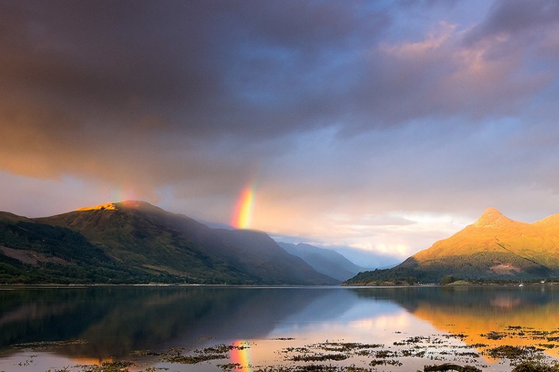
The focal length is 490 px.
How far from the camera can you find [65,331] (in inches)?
2572

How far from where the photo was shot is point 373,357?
38673mm

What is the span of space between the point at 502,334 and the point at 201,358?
113 ft

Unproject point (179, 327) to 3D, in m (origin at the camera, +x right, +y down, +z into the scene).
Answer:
(-12.43, 20.22, 69.75)

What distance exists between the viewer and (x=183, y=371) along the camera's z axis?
115 ft

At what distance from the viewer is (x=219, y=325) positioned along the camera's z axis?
2825 inches

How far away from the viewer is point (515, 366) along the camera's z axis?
2844 centimetres

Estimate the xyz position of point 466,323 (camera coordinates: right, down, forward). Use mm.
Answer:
(28640, 21319, 67953)

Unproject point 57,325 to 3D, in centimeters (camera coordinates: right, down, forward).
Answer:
(-2819, 2010, 7325)

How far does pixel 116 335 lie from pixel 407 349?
34381 mm

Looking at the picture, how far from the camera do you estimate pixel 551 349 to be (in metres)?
38.5

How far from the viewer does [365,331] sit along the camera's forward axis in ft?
200

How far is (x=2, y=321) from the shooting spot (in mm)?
79259

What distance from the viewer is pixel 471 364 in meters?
32.2
